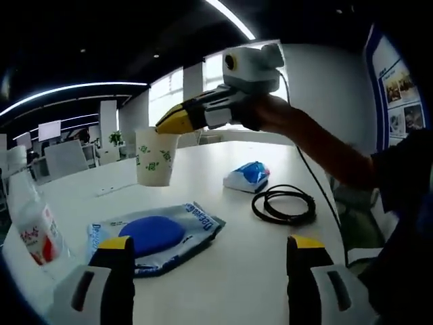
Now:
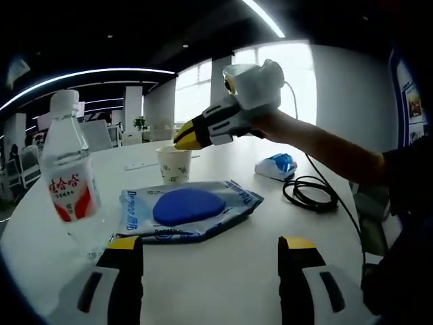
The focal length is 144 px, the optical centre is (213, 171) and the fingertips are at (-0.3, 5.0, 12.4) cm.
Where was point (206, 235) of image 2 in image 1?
[163, 270]
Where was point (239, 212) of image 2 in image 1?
[198, 241]
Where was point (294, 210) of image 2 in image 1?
[264, 227]
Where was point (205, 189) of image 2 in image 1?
[166, 216]
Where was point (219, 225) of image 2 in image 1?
[176, 258]
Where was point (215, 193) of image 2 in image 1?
[176, 220]
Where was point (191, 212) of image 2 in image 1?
[150, 243]
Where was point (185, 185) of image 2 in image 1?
[148, 213]
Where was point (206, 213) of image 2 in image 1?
[165, 244]
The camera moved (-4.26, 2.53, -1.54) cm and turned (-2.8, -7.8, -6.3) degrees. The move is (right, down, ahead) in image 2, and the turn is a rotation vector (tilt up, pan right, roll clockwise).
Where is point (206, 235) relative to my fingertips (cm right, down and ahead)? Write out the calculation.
Same point in image 1: (163, 270)
Lens distortion: too large to triangulate
Estimated depth ≈ 16.6 cm
Right of the camera ≈ -1.0 cm
Down from the camera ≈ 7.9 cm
Offset = (right, down, depth) - fingertips = (-1.0, 7.9, 16.6) - (-0.3, 5.0, 12.4) = (-0.7, 2.9, 4.2) cm
Is that point where the fingertips would close? no
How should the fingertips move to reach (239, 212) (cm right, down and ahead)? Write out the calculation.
Same point in image 1: (198, 241)
Lens distortion: too large to triangulate
Estimated depth ≈ 20.0 cm
Right of the camera ≈ 3.8 cm
Down from the camera ≈ 5.8 cm
Offset = (right, down, depth) - fingertips = (3.8, 5.8, 20.0) - (-0.3, 5.0, 12.4) = (4.1, 0.8, 7.6) cm
Is that point where the fingertips would close? no
